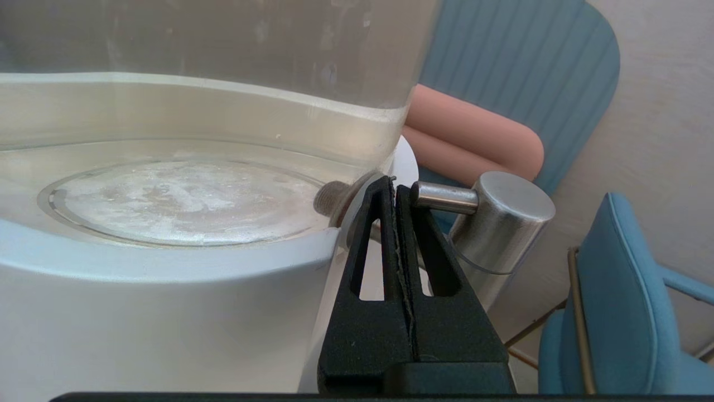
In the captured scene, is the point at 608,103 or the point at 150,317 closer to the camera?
the point at 150,317

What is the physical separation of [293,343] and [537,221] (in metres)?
0.10

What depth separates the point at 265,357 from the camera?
0.14 m

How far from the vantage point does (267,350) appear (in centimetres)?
14.1

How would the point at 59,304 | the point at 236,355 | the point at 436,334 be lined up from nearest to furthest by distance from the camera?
the point at 436,334, the point at 59,304, the point at 236,355

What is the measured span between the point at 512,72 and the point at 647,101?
0.32m

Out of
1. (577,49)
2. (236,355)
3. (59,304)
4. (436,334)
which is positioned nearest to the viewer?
(436,334)

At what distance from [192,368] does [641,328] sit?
26.45 inches

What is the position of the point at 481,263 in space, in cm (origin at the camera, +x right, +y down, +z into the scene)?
(4.2, 1.9, 12.2)

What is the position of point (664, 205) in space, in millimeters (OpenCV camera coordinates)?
(789, 2, 927)

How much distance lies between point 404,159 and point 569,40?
911 mm

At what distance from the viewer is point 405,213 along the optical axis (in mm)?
115

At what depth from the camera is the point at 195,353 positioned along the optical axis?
0.411ft

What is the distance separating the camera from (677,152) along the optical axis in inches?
34.29

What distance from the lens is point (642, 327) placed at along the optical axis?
1.826 ft

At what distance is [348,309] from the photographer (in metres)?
0.08

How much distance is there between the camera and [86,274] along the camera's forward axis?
10.3 centimetres

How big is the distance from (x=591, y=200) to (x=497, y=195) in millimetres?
1068

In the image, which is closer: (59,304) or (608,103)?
(59,304)

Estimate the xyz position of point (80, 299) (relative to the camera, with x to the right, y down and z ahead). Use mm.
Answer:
(-81, 28, 106)

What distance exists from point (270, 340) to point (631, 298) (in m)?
0.67

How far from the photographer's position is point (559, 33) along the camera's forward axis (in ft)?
2.88

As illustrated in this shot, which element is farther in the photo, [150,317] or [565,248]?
[565,248]
